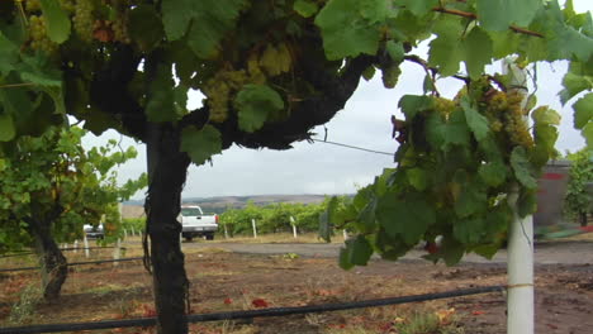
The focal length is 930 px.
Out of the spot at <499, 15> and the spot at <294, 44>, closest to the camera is the spot at <499, 15>.
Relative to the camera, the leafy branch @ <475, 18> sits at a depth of 2.61 m.
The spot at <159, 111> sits 2.79 m from the camera.
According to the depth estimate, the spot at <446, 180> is 2.96 m from the camera.
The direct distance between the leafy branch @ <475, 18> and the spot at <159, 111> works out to 0.97 m.
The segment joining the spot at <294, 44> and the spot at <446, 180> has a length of 0.65 m.
